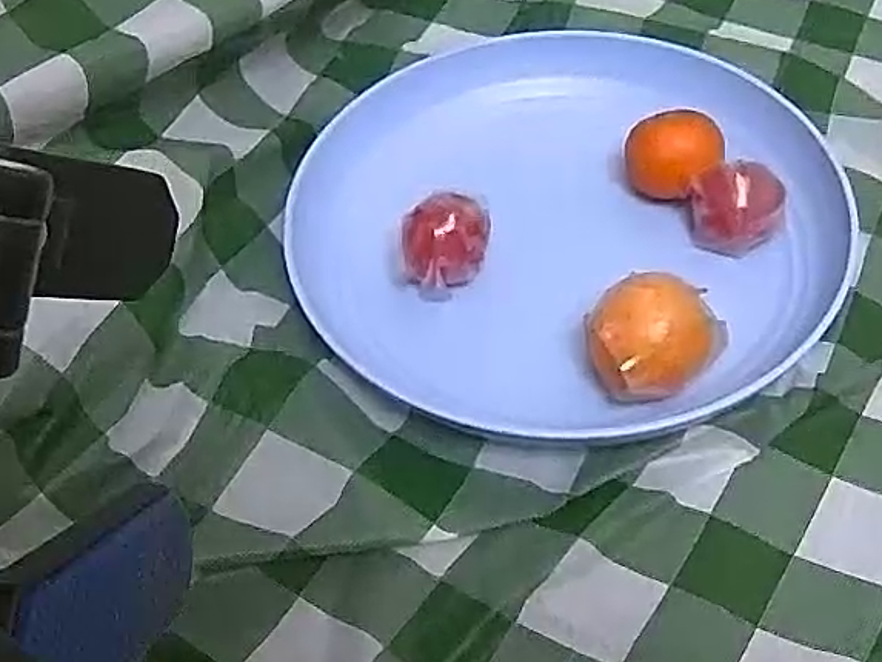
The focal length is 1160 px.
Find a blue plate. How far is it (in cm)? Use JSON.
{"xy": [516, 122], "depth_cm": 45.5}
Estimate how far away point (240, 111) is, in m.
0.43
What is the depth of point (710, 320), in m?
0.36
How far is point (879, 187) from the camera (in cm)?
43.2
